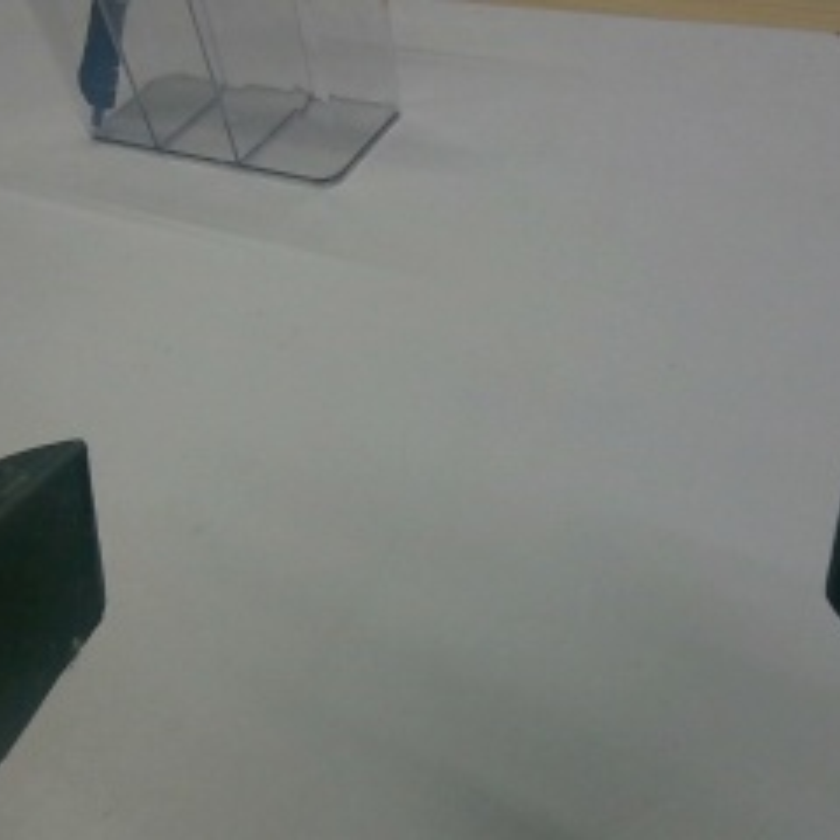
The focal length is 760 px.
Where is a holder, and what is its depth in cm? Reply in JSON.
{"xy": [253, 96], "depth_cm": 26.9}
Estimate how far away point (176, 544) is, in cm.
18.8
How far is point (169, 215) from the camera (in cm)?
28.2
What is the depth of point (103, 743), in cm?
15.8
